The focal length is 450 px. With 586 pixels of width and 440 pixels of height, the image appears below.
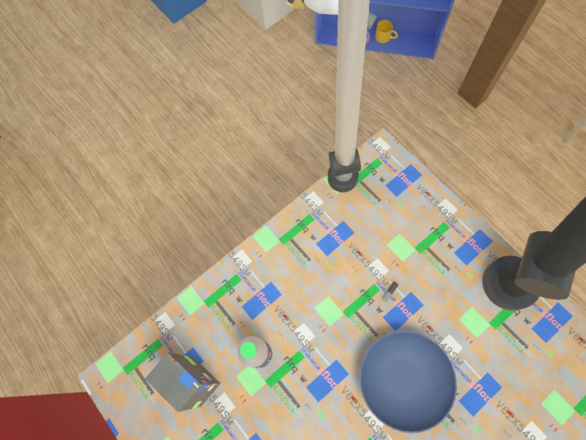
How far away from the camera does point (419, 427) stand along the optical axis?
0.915 meters

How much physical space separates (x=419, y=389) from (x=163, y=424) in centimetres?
55.9

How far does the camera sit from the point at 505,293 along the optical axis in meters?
0.994

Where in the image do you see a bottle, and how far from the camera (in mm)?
(254, 353), 851 mm

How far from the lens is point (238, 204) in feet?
6.997

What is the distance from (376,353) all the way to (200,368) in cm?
38.1

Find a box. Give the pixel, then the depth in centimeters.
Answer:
[182, 381], 83.7 centimeters

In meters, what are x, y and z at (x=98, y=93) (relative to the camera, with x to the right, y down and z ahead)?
(-1.031, -0.670, 2.387)

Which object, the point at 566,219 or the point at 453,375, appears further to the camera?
the point at 453,375

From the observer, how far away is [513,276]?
927mm

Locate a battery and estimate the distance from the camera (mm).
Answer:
(390, 291), 1031 mm

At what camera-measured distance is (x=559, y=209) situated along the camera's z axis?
2.036 meters

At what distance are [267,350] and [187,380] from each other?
0.168m

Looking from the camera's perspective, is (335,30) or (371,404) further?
(335,30)

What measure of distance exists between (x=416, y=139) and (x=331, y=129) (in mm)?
416

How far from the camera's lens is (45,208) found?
2184mm

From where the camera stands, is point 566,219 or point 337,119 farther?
point 337,119

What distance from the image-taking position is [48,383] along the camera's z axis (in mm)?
1915

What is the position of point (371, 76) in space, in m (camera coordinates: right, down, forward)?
(0.403, -0.739, 2.324)

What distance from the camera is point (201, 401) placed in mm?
944

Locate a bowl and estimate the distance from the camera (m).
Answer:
[408, 382], 0.975 m
